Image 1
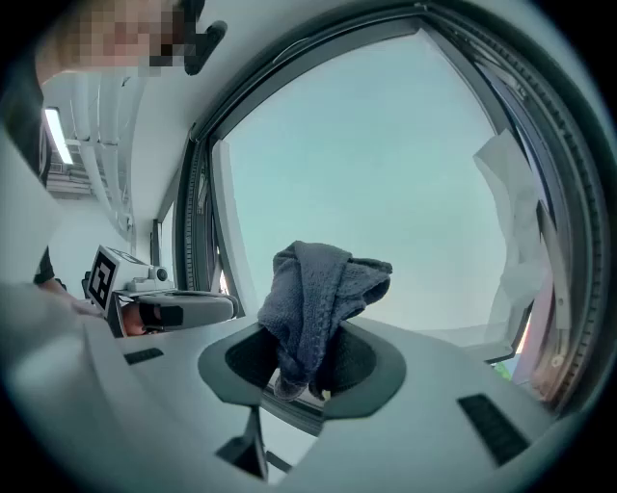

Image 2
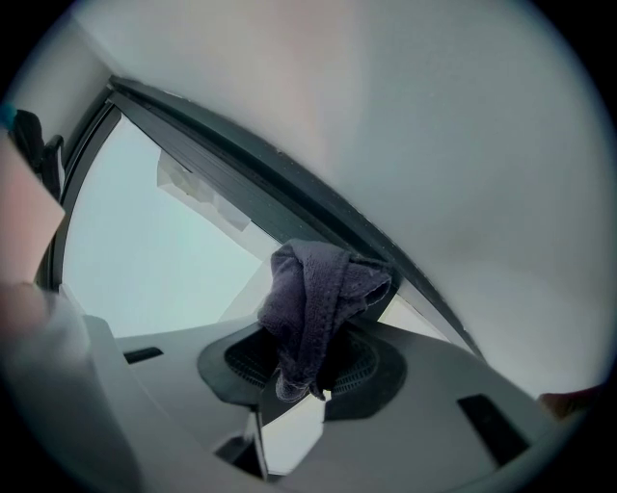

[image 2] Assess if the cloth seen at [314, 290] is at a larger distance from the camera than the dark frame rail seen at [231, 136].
No.
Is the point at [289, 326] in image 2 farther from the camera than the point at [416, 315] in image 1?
No.
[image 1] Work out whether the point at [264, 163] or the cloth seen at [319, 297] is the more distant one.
The point at [264, 163].
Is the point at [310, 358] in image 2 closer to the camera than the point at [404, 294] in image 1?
Yes.
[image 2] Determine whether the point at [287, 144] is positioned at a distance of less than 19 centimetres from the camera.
Yes.
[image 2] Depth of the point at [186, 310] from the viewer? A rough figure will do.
30 centimetres.
